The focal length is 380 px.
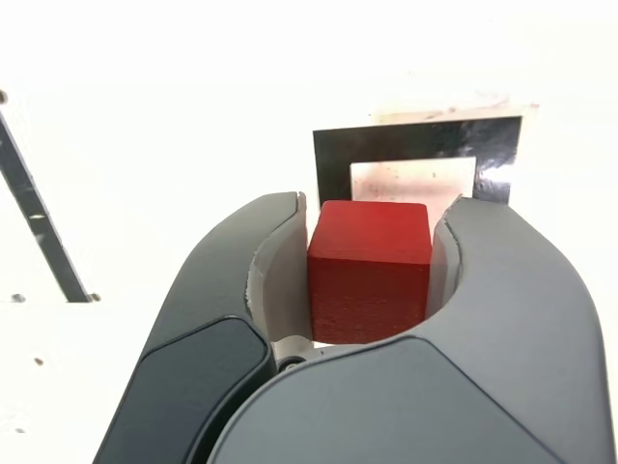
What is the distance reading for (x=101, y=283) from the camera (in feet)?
0.838

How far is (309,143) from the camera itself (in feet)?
0.627

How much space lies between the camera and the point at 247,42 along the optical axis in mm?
173

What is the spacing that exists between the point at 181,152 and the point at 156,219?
4.7cm

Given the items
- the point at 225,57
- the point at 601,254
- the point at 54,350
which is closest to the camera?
the point at 225,57

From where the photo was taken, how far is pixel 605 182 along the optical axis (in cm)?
18.1

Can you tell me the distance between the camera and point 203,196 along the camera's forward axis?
21.3cm

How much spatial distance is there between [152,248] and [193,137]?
80 mm

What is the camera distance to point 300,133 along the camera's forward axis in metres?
0.189

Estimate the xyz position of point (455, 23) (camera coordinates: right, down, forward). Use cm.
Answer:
(6.3, -8.9, 15.9)

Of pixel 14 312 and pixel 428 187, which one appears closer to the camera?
pixel 428 187

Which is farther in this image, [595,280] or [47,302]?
[47,302]

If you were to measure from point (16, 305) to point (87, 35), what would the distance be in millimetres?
210

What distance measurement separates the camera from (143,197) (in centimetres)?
21.9

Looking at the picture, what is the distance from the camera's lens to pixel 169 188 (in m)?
0.214

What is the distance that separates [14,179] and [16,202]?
0.016 meters

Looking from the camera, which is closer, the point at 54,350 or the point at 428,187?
the point at 428,187

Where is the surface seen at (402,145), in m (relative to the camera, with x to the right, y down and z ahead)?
(0.047, -0.043, 0.186)

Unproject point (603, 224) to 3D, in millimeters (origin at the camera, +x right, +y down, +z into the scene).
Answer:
(152, -4, 191)

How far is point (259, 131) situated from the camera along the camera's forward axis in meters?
0.192

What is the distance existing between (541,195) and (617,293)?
79 millimetres

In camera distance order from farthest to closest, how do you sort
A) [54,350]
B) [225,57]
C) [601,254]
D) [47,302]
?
[54,350]
[47,302]
[601,254]
[225,57]

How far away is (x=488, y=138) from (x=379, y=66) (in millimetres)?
62
